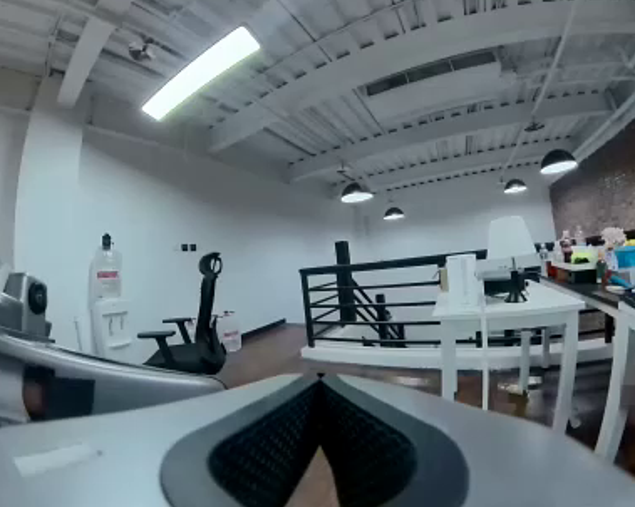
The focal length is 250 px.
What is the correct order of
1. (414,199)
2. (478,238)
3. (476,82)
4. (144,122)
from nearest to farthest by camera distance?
(476,82) → (144,122) → (478,238) → (414,199)

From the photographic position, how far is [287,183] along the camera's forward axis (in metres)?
4.55

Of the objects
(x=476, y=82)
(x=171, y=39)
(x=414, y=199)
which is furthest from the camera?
(x=414, y=199)

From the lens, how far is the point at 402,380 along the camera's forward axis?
1.86 m

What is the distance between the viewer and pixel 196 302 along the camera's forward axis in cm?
292.0

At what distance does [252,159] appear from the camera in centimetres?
385.2

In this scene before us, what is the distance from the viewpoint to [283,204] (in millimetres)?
4438

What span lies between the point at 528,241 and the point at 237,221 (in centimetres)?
341.4

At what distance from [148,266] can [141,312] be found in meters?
0.48

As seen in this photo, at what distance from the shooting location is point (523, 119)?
104.60 inches

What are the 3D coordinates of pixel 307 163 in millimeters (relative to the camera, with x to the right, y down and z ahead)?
(-189, -1634, 4420)

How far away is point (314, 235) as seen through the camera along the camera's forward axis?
16.852 feet

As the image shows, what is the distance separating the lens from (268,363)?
251.7 centimetres

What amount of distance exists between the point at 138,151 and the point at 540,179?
7034 millimetres

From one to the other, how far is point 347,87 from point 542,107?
2926 millimetres

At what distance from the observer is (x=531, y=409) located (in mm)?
1061

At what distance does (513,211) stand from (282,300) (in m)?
5.09

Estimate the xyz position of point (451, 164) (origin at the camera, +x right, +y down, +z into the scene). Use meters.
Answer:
(2.792, -1.869, 4.737)

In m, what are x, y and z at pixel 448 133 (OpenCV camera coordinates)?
(1.886, -1.763, 3.211)

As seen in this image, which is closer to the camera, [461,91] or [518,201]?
[461,91]

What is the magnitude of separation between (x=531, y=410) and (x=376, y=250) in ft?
16.07

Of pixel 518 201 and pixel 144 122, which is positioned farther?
pixel 518 201

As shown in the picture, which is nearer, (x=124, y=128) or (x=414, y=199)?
(x=124, y=128)
